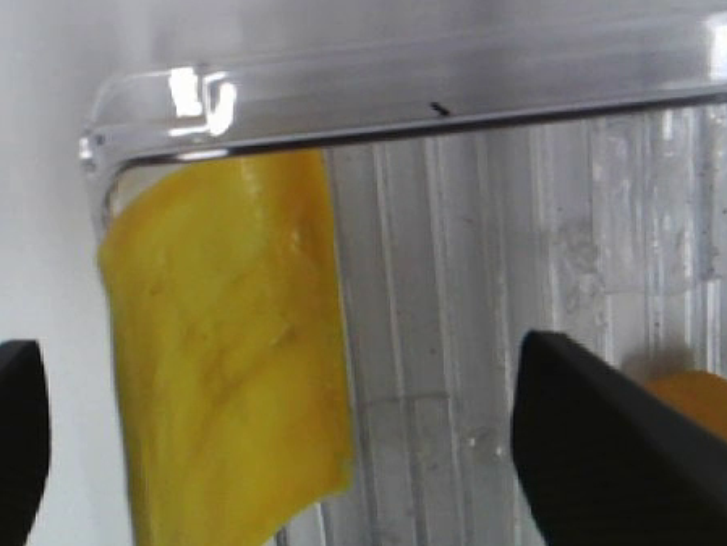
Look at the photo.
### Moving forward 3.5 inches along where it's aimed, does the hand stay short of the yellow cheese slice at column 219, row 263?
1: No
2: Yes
1

